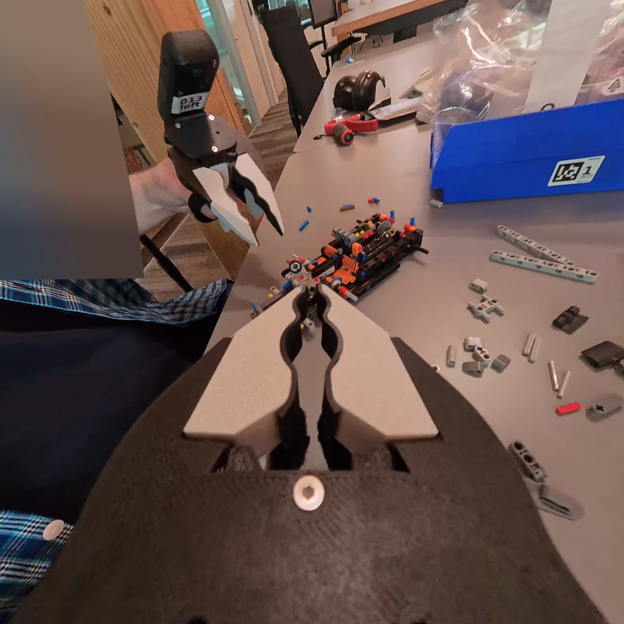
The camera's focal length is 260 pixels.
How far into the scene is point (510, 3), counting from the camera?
About 9.2 inches.

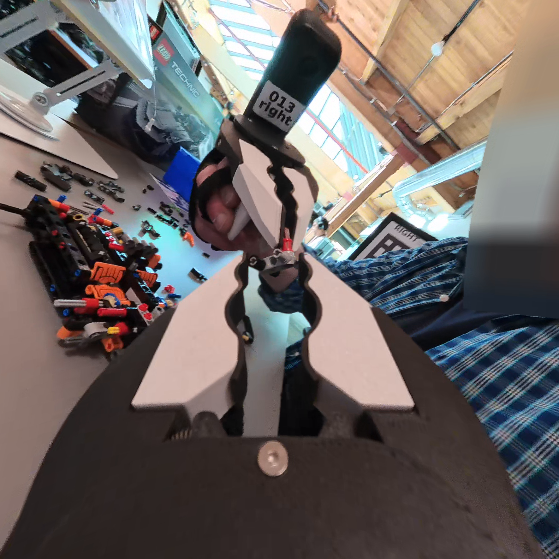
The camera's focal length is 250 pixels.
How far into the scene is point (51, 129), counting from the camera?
About 14.5 inches.

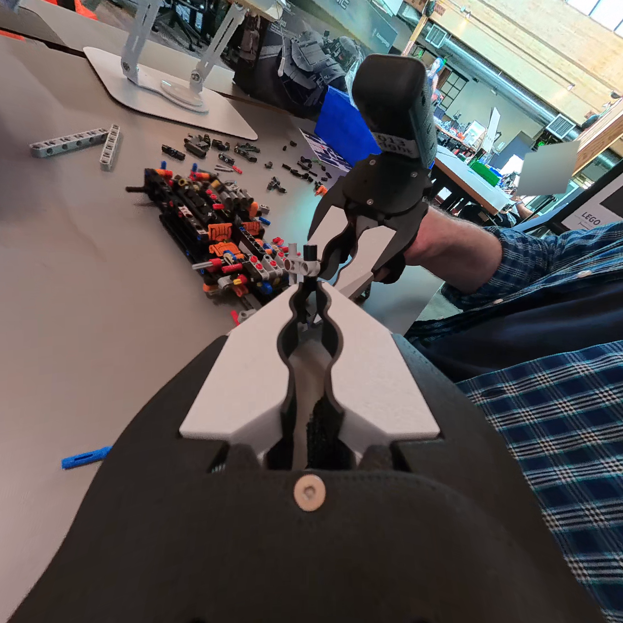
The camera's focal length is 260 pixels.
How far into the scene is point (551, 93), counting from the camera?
About 174.7 inches.

